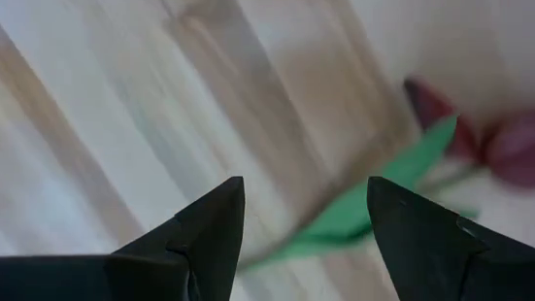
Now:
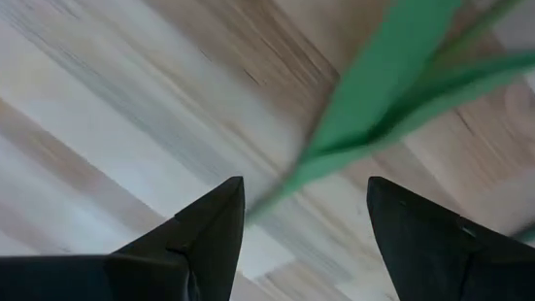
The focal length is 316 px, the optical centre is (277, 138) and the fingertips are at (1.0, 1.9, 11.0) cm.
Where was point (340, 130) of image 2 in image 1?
[327, 226]
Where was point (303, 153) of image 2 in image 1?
[295, 234]
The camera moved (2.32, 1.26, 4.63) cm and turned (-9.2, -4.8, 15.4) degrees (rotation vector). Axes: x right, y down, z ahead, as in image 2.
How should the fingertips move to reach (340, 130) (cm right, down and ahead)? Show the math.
Match in image 1: (327, 226)
Lens distortion: small
Without the rotation = (327, 226) rotated by (9.2, 4.8, -15.4) degrees = (367, 155)
Shift in x = 367 - 340 = 27 px
Pixels from centre = 367 - 277 = 90 px
Depth = (focal length * move right - pixels from centre * move ahead) / shift = (316 * 2.32 - 90 * 4.63) / 27 = (733.12 - 416.7) / 27 = 316.42 / 27 = 11.7 cm
Right of the camera = (x - centre x) * depth / focal length = (340 - 277) * 11.7 / 316 = 2.3 cm
Down from the camera = (y - centre y) * depth / focal length = (130 - 138) * 11.7 / 316 = -0.3 cm
Offset = (right, down, depth) - fingertips = (2.3, -0.3, 11.7) - (1.0, 1.9, 11.0) = (1.3, -2.2, 0.7) cm
Between the fingers? maybe
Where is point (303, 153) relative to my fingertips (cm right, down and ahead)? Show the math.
Match in image 1: (295, 234)
Lens distortion: small
Without the rotation = (295, 234) rotated by (9.2, 4.8, -15.4) degrees = (338, 171)
Shift in x = 338 - 303 = 35 px
Pixels from centre = 338 - 277 = 61 px
Depth = (focal length * move right - pixels from centre * move ahead) / shift = (316 * 2.32 - 61 * 4.63) / 35 = (733.12 - 282.43) / 35 = 450.69 / 35 = 12.9 cm
Right of the camera = (x - centre x) * depth / focal length = (303 - 277) * 12.9 / 316 = 1.1 cm
Down from the camera = (y - centre y) * depth / focal length = (153 - 138) * 12.9 / 316 = 0.6 cm
Offset = (right, down, depth) - fingertips = (1.1, 0.6, 12.9) - (1.0, 1.9, 11.0) = (0.1, -1.3, 1.9) cm
Between the fingers? no
